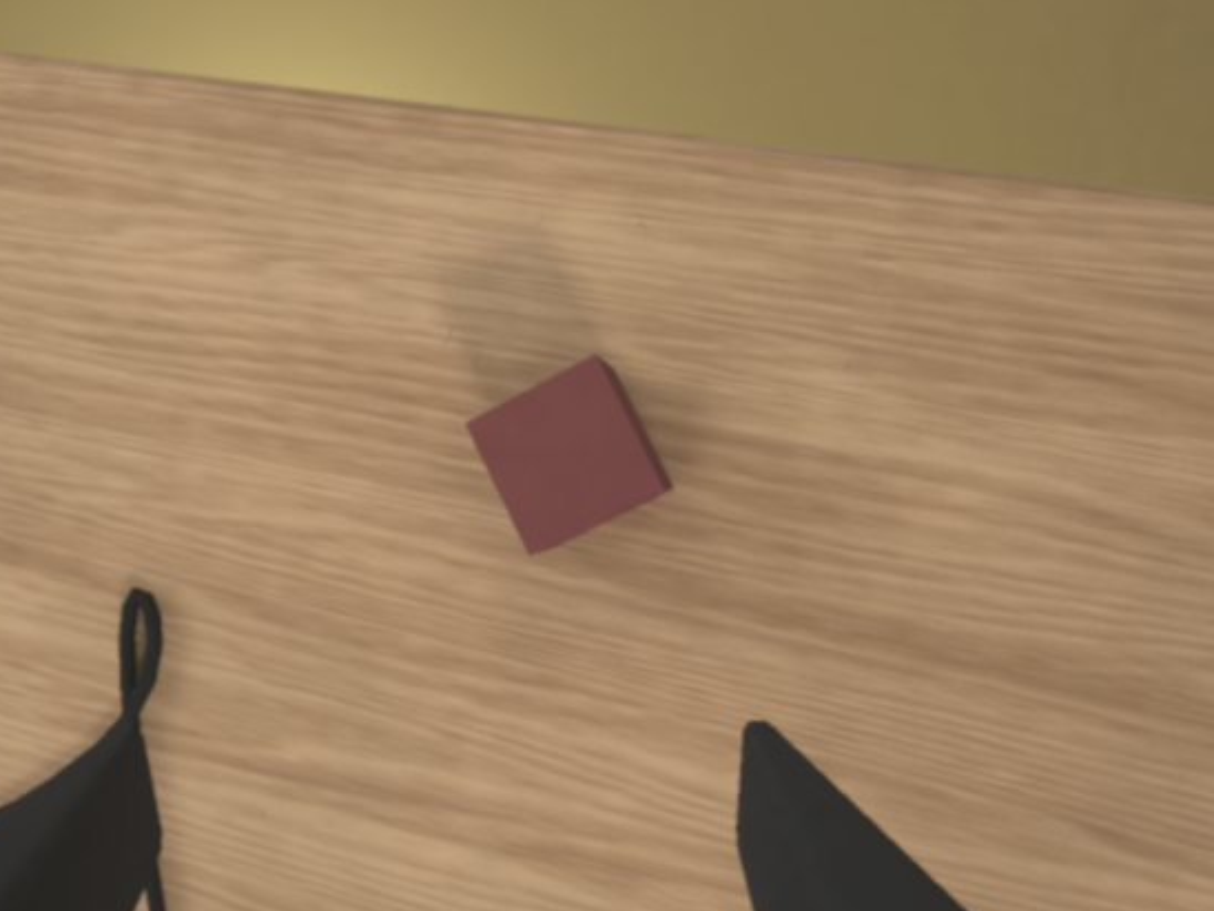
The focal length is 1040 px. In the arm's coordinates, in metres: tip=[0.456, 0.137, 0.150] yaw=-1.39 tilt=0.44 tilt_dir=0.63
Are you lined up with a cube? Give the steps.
Cube: at (568, 455)
Spot straight below the gripper: (594, 634)
Gap right in the image ≈ -0.001 m
Gap up in the image ≈ 0.035 m
Image right, in the arm's axes = (cos(yaw), sin(yaw)) = (cos(-1.39), sin(-1.39)) = (0.180, -0.984)
Image up, in the arm's axes = (-sin(yaw), cos(yaw)) = (0.984, 0.180)
Move = gap right × image right + gap up × image up = -0.001 × (0.180, -0.984) + 0.035 × (0.984, 0.180) = (0.034, 0.007) m
New position = tip + move = (0.456, 0.137) + (0.034, 0.007) = (0.490, 0.144) m
Distance to move = √(0.034² + 0.007²) = 0.035 m
Lined up (within 0.02 m)? 0.035 ≥ 0.02, so no
